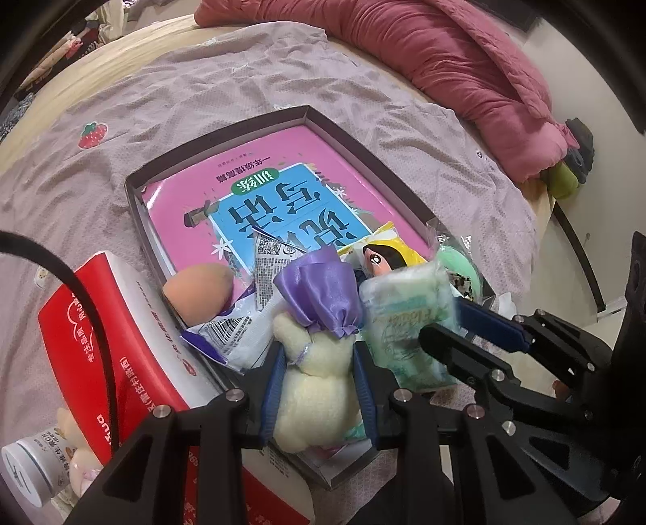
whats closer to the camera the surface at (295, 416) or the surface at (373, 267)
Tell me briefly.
Pretty sure it's the surface at (295, 416).
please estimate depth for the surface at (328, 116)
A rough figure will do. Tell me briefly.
About 28 centimeters from the camera.
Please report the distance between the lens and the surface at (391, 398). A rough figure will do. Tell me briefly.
About 8 centimeters.
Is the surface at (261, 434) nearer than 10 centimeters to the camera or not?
Yes.
